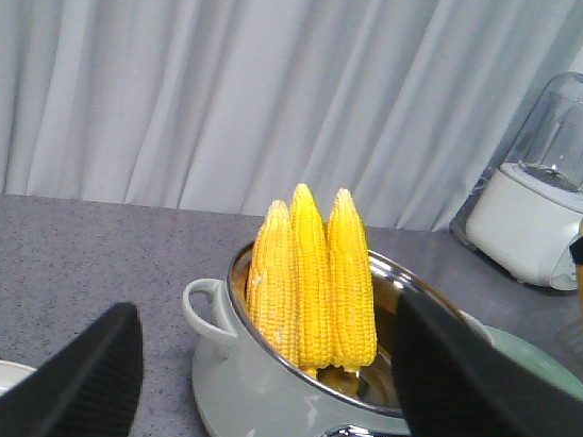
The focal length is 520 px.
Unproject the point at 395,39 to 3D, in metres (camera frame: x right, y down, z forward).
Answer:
(0.162, -0.280, 0.828)

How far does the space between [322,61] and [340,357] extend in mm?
470

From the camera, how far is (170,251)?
0.711 meters

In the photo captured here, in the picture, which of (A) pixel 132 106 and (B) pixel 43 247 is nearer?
(B) pixel 43 247

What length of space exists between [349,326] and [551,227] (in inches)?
22.56

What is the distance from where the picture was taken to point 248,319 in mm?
413

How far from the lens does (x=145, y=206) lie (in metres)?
0.795

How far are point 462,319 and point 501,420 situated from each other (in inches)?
18.48

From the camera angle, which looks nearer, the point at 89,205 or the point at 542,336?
the point at 89,205

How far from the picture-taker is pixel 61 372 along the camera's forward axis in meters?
0.084

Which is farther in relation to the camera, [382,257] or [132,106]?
[132,106]

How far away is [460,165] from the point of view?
3.375ft

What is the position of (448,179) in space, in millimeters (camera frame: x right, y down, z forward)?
(300, -76, 1027)

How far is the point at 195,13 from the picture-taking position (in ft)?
2.172

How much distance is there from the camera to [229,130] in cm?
77.8

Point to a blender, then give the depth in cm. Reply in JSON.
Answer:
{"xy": [551, 181], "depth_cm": 97.0}

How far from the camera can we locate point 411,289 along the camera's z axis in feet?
1.826

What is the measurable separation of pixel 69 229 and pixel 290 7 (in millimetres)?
419
